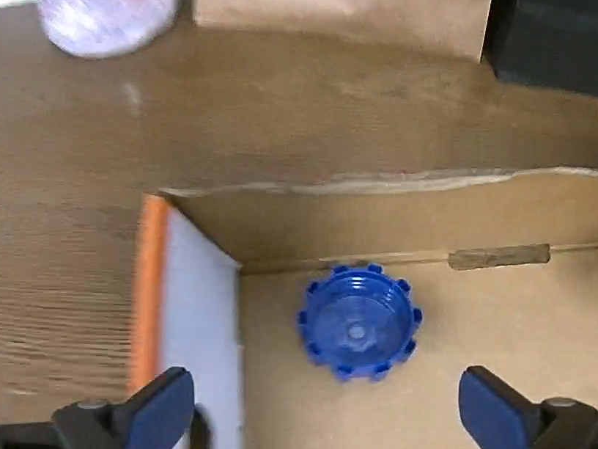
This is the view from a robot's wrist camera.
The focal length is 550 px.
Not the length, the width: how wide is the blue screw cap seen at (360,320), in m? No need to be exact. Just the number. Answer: 0.05
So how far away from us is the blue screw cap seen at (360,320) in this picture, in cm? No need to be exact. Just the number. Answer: 24
